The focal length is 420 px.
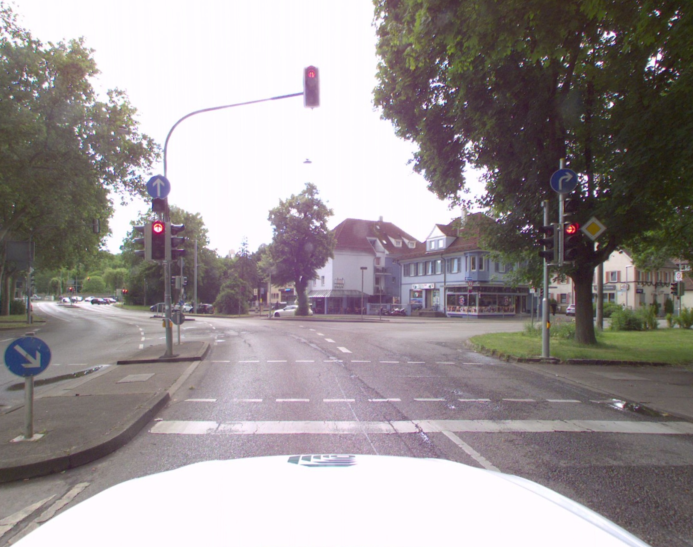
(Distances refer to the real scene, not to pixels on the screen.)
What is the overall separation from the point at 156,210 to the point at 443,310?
4211cm

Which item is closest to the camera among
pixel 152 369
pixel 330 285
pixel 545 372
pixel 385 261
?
pixel 152 369

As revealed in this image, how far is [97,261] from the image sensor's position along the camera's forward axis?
167 feet

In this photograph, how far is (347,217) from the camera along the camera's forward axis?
213ft

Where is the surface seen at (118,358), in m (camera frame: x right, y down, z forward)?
(-6.30, 2.30, 10.86)

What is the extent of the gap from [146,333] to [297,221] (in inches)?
692

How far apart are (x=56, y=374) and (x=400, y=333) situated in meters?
14.8

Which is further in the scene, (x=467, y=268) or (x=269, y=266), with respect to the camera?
(x=467, y=268)

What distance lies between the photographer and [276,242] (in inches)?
1401

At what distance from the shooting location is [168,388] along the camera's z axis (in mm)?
6605

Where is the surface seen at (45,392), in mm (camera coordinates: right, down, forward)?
(-5232, 2033, 6714)

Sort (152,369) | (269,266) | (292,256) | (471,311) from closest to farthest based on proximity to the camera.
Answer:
(152,369), (292,256), (269,266), (471,311)

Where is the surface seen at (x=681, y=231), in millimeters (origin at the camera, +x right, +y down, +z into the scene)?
(17091, -2094, 22907)

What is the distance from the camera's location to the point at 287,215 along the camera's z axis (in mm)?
36398

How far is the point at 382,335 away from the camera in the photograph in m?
18.5

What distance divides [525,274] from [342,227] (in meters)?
47.9

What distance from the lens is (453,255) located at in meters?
47.4

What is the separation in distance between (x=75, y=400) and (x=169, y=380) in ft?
6.33

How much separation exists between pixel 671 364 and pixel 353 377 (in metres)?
8.89

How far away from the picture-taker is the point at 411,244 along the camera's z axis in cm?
6575

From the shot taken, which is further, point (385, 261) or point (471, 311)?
point (385, 261)

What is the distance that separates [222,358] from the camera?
10.4 metres

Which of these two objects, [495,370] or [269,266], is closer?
[495,370]
